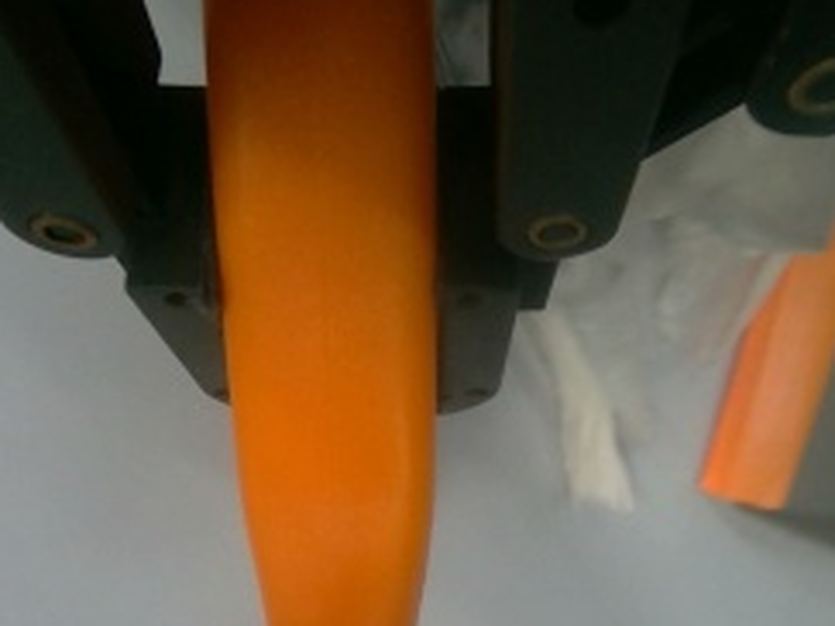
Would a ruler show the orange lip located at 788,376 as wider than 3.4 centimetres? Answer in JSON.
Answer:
{"result": false}
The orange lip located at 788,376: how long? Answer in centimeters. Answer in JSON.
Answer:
{"result_cm": 5.3}
